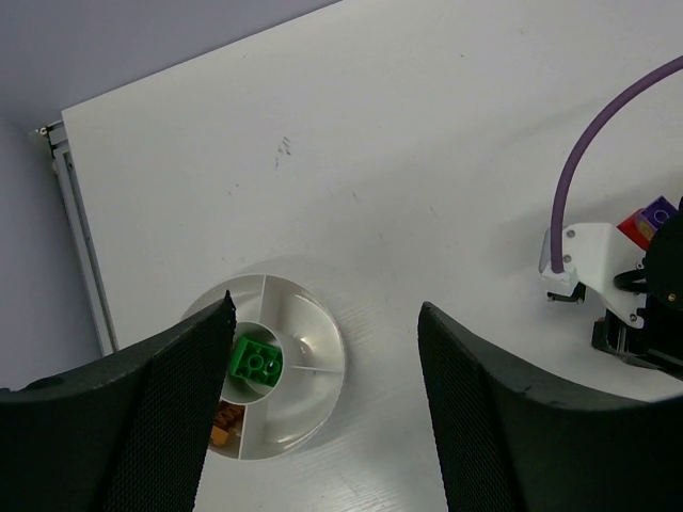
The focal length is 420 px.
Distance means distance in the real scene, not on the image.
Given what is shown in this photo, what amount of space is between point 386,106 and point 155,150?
0.934ft

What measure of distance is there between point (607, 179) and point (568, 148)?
5.4 centimetres

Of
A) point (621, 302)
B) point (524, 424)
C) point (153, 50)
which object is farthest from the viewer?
point (153, 50)

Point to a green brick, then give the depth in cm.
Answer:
(256, 362), 36.1 cm

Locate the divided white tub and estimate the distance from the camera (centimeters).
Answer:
(308, 333), 41.5 centimeters

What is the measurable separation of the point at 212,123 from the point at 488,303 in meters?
0.38

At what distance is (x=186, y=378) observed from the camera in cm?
10.7

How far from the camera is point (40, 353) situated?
1.300ft

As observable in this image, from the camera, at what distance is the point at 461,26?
518mm

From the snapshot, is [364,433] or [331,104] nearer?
[364,433]

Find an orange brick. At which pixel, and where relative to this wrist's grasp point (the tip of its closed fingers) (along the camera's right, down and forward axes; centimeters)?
(224,418), offset (-8.9, 11.4, 19.3)

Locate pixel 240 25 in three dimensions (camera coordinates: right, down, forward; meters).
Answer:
(-0.125, -0.295, 0.523)

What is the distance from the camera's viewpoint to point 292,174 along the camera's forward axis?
1.582 ft

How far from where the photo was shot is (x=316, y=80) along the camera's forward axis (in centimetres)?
51.3

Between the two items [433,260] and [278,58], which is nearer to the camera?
[433,260]

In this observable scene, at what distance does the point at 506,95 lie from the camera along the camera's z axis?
1.601 ft

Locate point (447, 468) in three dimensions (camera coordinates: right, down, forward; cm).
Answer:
(2.8, 5.5, 10.8)

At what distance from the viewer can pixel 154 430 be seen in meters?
0.09

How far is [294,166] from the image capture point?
485 mm

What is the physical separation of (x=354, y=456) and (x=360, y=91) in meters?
0.41
